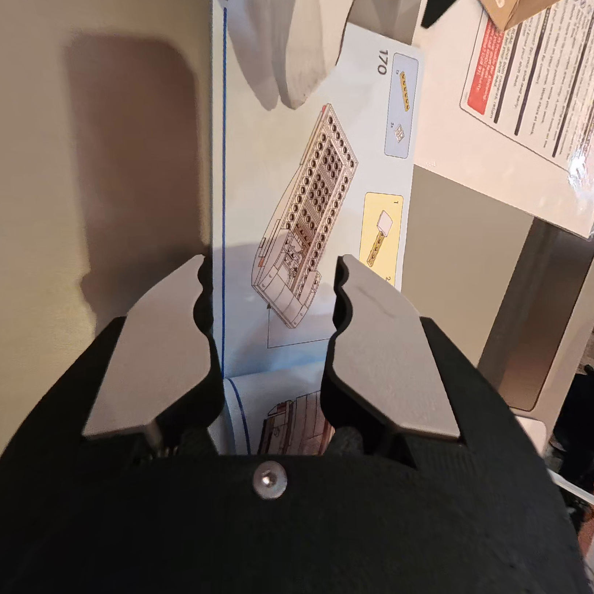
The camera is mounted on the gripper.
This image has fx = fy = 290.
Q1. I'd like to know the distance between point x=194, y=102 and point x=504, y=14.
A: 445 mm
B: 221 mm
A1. B

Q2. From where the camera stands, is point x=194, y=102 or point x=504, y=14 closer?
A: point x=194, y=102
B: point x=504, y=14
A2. A

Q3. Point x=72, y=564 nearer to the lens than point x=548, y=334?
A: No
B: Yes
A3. B

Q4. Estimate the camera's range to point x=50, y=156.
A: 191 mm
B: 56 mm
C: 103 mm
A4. C

